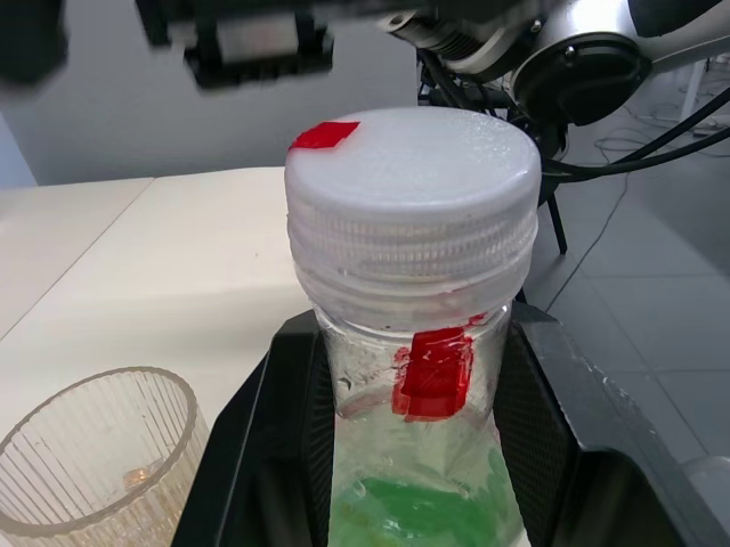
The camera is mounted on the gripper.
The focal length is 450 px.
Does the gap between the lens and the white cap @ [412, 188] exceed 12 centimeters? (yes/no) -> no
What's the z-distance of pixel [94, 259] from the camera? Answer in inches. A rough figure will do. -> Close to 18 inches.
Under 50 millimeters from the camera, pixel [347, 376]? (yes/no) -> no
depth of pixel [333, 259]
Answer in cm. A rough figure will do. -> The depth is 6 centimeters.
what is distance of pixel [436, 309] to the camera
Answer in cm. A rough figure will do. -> Maybe 6 centimeters.
